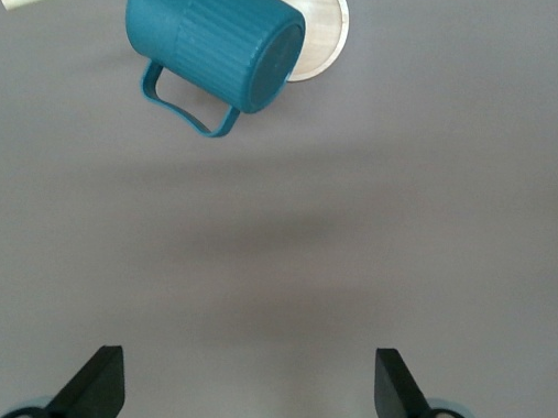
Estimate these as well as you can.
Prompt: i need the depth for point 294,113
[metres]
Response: 0.536

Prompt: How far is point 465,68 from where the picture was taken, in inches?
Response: 20.7

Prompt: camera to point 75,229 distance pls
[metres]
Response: 0.570

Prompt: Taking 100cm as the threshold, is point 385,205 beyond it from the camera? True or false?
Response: false

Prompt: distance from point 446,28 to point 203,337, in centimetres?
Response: 52.8

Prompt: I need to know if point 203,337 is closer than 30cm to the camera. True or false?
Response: false

